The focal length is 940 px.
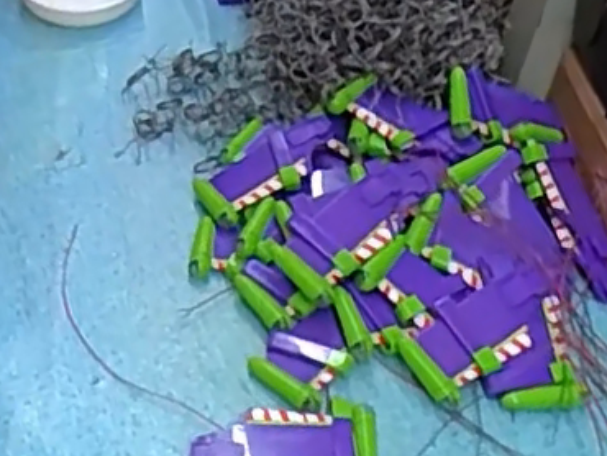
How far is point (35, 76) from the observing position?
65.0 centimetres

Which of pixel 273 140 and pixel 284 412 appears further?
pixel 273 140

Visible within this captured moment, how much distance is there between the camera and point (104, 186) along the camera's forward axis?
0.583 meters

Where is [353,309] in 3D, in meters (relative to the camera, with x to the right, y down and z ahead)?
(0.026, 0.043, 0.506)

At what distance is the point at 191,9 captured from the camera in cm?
70.0

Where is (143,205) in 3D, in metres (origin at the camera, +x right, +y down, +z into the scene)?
(-0.098, -0.014, 0.572)

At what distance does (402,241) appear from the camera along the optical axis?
1.749 ft

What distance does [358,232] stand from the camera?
522 mm

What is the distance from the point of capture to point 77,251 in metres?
0.543

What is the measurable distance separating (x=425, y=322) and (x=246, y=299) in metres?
0.097

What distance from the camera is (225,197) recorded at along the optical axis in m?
0.563

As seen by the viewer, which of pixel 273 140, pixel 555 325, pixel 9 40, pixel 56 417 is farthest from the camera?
pixel 9 40

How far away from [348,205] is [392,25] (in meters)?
0.125

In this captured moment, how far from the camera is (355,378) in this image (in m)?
0.497

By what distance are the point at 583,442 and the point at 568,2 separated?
0.859 feet

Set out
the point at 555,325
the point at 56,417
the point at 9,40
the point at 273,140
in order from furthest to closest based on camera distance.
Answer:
the point at 9,40 > the point at 273,140 > the point at 555,325 > the point at 56,417

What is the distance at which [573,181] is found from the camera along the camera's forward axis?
22.99 inches

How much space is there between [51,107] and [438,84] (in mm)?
256

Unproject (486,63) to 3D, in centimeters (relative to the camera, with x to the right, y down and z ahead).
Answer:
(11.2, -10.2, 60.0)

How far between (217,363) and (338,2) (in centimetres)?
24.5

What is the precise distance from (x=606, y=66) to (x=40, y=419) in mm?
399

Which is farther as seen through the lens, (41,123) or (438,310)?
(41,123)
